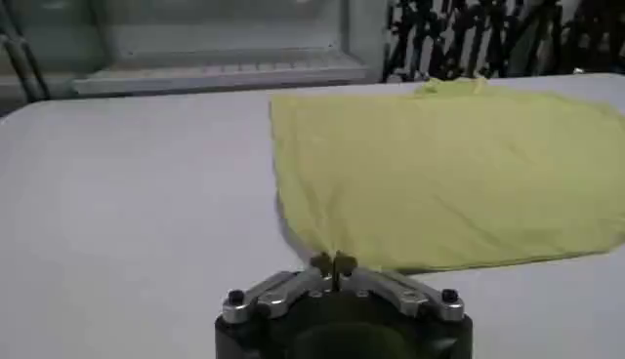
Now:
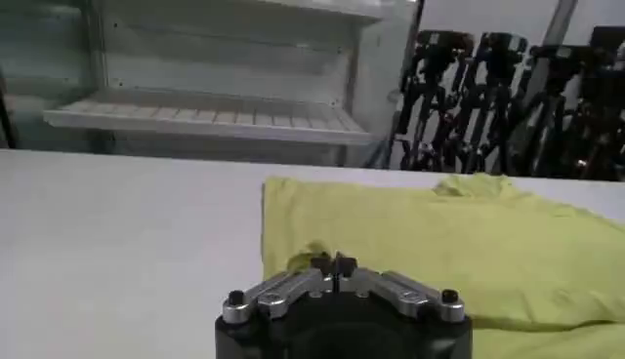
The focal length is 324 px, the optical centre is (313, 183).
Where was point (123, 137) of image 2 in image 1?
hidden
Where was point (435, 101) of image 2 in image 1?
[427, 28]
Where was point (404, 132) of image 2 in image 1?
[402, 64]
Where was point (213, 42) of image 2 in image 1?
[209, 0]
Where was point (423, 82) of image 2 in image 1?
[415, 10]
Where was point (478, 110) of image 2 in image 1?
[472, 32]
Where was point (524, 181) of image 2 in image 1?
[504, 81]
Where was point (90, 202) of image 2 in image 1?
[138, 124]
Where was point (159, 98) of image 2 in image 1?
[168, 60]
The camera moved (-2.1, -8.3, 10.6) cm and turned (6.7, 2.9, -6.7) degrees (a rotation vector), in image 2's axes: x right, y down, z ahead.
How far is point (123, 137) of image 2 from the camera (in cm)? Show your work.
Match in image 1: hidden, so can't triangulate
Depth by eye ~ 119.9 cm
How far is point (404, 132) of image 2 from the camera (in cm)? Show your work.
Match in image 1: (402, 64)
Lens distortion: small
With the camera's turn undone = (402, 64) rotated by (-6.7, -2.9, 6.7) degrees = (392, 116)
Shift in y = 116 - 132 = -16 px
Pixels from centre = 116 - 183 = -67 px
Depth = (focal length * move down - pixels from centre * move ahead) / shift = (324 * (-8.3) - (-67) * 10.6) / (-16) = (-2689.2 - (-710.2)) / (-16) = -1979 / (-16) = 123.7 cm
